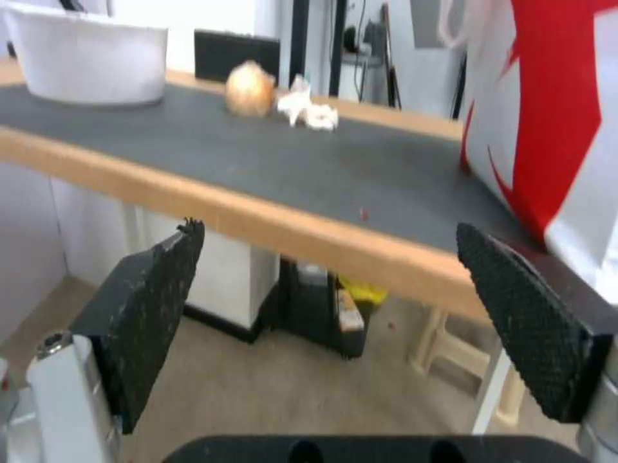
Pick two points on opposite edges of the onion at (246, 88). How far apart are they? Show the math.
Actual size ~ 8.5 cm
Edges: (225, 88), (273, 88)
Size in the image = 273 - 225 = 48 px
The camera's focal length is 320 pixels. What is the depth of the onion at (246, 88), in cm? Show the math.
Distance = focal length * actual size / size in the image = 320 * 8.5 / 48 = 56.7 cm
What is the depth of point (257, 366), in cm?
114.0
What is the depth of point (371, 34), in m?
2.439
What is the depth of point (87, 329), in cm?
7.5
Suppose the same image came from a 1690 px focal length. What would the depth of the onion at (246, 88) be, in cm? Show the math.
Distance = focal length * actual size / size in the image = 1690 * 8.5 / 48 = 299.3 cm
